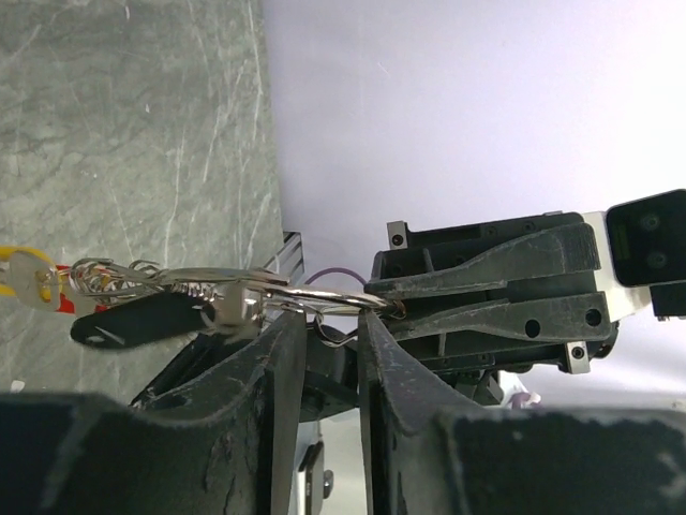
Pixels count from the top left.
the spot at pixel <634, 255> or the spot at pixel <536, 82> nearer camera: The spot at pixel <634, 255>
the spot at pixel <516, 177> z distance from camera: 24.1 inches
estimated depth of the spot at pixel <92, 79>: 12.1 inches
